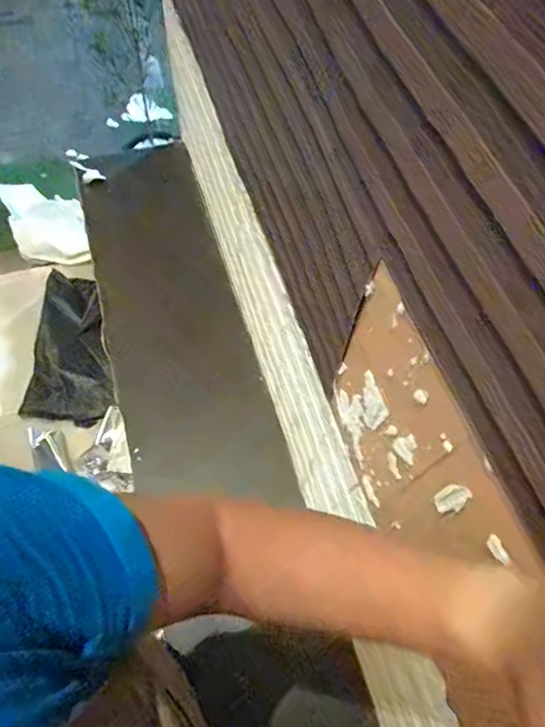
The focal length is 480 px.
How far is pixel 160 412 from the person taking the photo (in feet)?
5.81

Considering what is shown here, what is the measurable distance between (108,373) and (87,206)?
53.4cm

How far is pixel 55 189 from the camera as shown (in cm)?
236.2

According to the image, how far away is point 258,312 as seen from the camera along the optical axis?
1094 millimetres

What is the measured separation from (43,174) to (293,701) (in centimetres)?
232.9

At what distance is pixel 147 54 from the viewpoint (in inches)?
64.67

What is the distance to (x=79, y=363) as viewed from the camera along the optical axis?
161.3cm

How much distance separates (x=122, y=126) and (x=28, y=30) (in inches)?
19.35

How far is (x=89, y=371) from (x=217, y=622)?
3.154ft

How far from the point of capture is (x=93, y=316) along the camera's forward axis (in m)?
1.66

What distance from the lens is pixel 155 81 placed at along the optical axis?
5.960 feet

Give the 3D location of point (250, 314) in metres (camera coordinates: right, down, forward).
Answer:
(-0.051, -0.116, 1.137)

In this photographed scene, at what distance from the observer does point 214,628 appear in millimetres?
953

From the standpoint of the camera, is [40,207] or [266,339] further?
[40,207]

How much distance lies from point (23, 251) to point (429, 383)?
6.345ft

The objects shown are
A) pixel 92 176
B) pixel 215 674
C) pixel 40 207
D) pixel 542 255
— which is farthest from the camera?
pixel 40 207

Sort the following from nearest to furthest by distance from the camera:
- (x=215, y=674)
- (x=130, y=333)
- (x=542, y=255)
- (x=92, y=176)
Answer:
(x=542, y=255) → (x=215, y=674) → (x=92, y=176) → (x=130, y=333)

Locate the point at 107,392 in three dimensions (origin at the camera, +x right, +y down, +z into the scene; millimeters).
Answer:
(-540, 94, 1590)

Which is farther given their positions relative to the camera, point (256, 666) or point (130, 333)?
point (130, 333)

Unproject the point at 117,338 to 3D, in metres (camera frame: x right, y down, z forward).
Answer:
(-0.520, -0.085, 1.624)

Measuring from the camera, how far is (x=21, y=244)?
188.6cm

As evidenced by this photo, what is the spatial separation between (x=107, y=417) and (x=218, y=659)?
2.696ft

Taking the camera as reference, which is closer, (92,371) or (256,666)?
(256,666)
